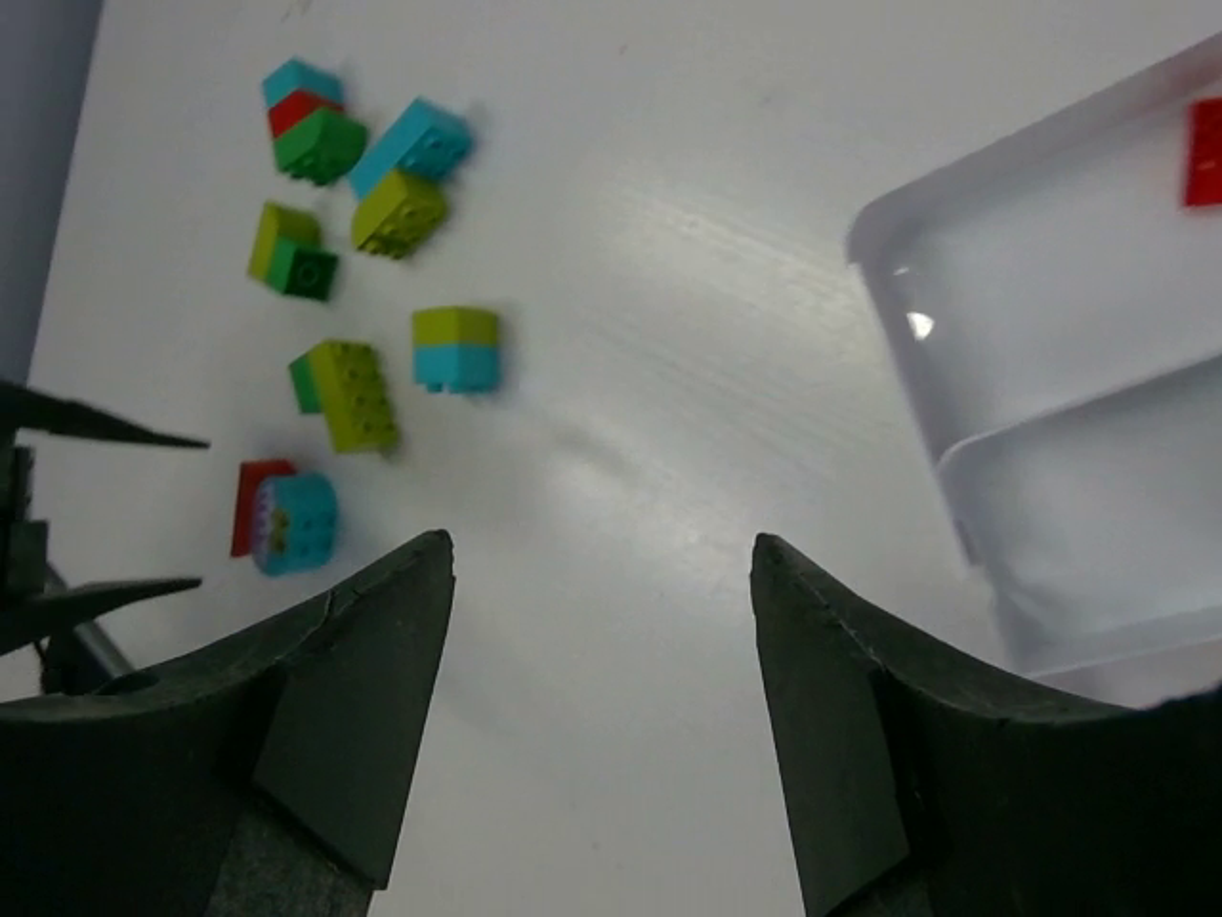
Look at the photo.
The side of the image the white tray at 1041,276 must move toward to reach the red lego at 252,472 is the left.
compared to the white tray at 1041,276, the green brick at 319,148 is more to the left in this shot.
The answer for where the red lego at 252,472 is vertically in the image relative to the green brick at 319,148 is down.
